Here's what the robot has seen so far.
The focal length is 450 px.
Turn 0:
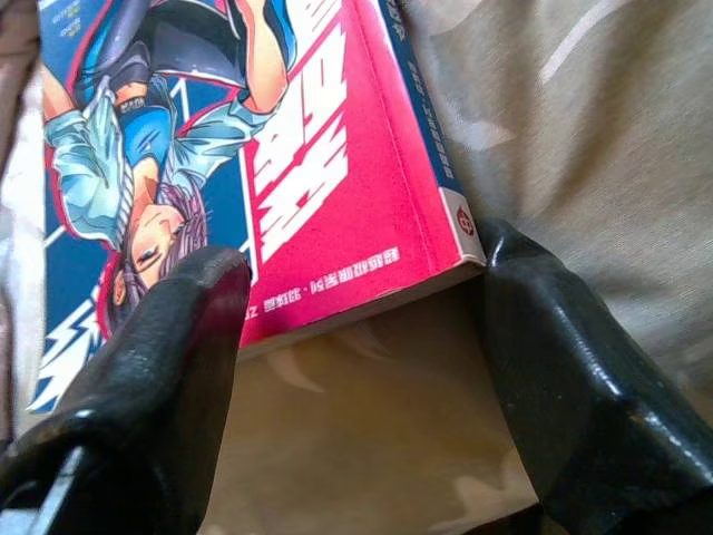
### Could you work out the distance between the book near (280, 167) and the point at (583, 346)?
I get 0.086m.

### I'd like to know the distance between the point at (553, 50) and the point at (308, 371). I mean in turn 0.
Straight line: 0.096m.

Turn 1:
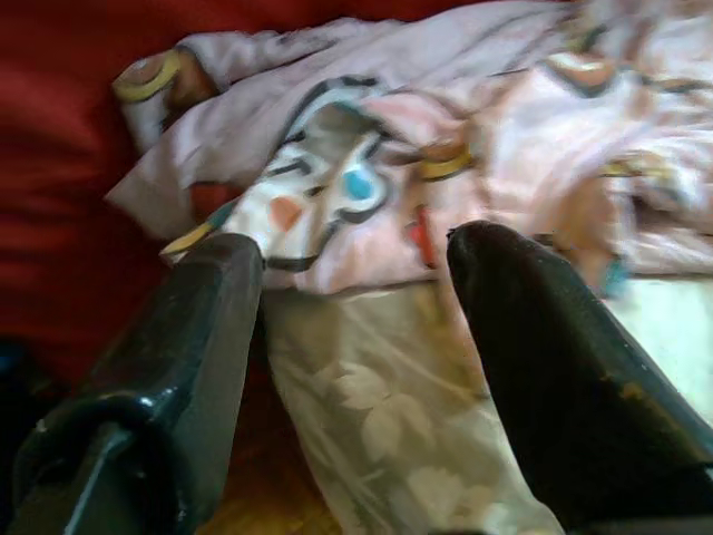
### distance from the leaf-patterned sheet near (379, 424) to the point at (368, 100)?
0.273m

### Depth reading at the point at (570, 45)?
0.548m from the camera.

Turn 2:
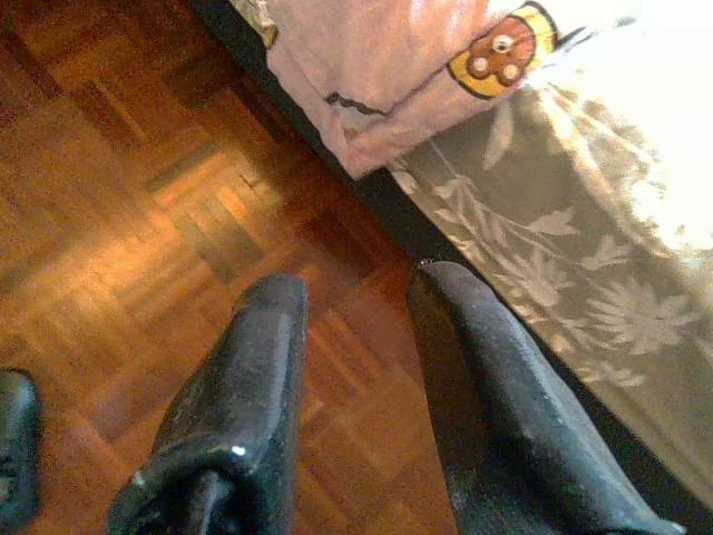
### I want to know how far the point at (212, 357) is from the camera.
The camera is 0.066m from the point at (212, 357).

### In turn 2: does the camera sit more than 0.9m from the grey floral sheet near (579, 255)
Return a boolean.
false

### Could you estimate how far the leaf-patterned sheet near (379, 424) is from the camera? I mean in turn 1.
Maybe 0.318m.

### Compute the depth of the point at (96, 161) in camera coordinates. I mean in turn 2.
Roughly 0.716m from the viewpoint.

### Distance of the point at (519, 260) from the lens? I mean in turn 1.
Around 0.074m.

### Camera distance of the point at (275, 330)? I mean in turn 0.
I'd say 0.107m.

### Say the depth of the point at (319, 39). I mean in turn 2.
It's about 0.431m away.

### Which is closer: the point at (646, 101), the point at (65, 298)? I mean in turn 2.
Going with the point at (646, 101).

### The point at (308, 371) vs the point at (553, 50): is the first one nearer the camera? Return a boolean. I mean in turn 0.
false

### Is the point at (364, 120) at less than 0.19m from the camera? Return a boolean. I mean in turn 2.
false

